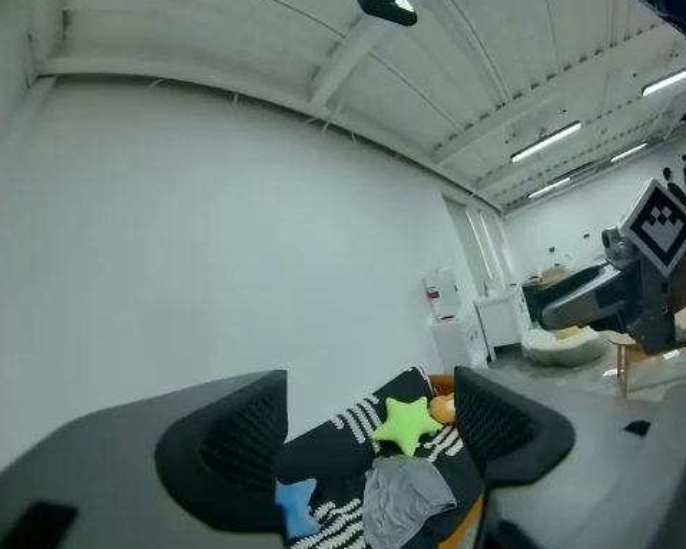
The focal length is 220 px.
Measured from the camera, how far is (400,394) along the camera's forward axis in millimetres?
1337

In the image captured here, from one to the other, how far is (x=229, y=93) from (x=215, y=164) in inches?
28.84

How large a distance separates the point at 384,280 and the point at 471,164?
110.22 inches

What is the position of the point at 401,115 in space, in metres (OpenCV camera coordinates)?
(0.594, -1.726, 1.971)

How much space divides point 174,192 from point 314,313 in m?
1.019

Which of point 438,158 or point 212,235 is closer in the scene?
point 212,235

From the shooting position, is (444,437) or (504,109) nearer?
(444,437)

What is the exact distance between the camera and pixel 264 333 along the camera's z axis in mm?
1077

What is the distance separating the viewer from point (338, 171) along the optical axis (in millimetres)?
1703

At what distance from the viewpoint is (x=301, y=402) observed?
42.01 inches

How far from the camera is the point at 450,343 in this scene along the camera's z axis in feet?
5.782

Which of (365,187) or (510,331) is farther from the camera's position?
(510,331)

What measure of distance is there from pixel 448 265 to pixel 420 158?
4.598 ft

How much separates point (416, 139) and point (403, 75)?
3.055 ft

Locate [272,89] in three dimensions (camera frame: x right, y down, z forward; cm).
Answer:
(-56.7, -137.6, 132.4)

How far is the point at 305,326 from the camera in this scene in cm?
121.0

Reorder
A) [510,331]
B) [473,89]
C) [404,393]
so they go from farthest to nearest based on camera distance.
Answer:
[510,331] > [473,89] > [404,393]

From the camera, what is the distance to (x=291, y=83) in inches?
56.67

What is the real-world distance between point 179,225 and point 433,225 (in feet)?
7.659

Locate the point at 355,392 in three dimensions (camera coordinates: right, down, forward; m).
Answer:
(0.067, 0.724, 1.250)

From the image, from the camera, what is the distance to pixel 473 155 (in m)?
2.698

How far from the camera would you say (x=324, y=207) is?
1520mm

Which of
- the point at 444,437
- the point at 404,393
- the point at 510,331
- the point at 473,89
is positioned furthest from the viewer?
the point at 510,331
